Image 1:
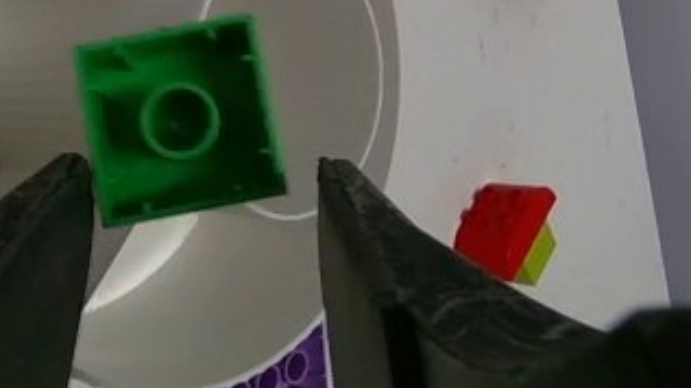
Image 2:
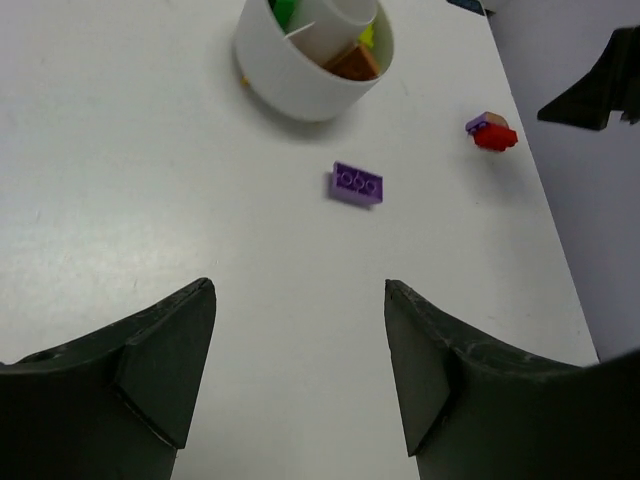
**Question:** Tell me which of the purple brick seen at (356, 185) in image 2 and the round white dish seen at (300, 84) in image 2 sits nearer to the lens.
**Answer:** The round white dish, I think.

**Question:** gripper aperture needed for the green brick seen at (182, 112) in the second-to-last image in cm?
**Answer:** Something like 3.0 cm.

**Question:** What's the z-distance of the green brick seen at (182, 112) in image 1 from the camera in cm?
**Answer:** 14.0 cm or so.

